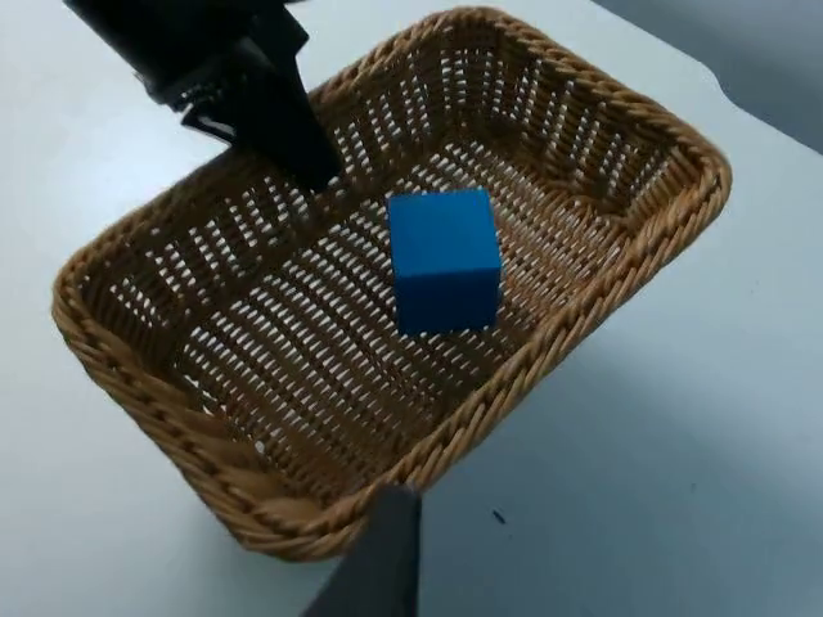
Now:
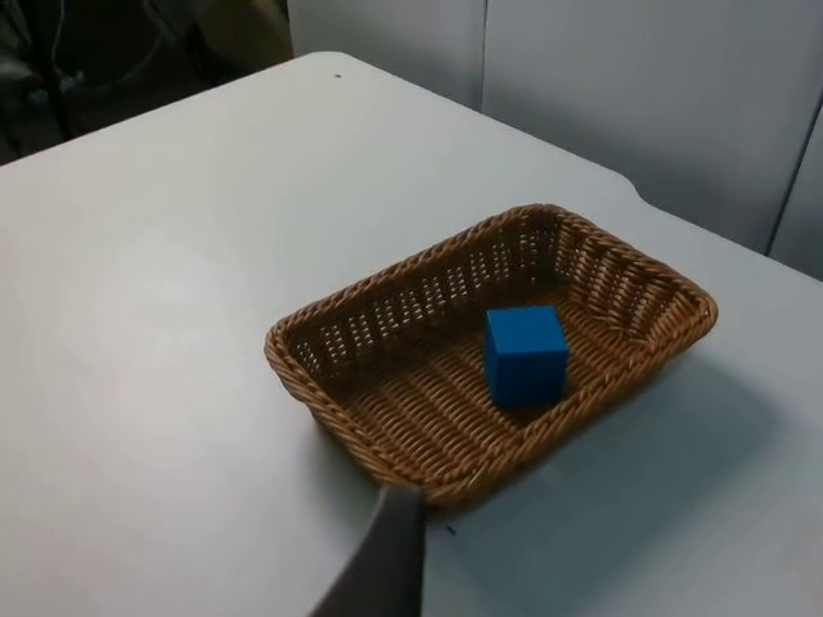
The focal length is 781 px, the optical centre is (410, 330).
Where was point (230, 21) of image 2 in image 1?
out of view
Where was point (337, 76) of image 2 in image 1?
out of view
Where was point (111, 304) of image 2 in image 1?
[99, 217]
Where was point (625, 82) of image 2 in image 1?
out of view
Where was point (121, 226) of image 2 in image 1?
[109, 117]
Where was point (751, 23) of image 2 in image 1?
out of view
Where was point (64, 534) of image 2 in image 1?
[49, 510]
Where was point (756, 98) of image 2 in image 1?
out of view
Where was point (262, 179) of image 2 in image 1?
hidden
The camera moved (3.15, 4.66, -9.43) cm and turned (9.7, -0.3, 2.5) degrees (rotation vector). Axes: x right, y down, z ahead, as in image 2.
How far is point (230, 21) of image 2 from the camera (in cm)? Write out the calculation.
In image 1: out of view, so can't triangulate
Estimated depth: about 229.2 cm
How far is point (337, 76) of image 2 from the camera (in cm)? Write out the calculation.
In image 1: out of view, so can't triangulate
Estimated depth: about 98.7 cm
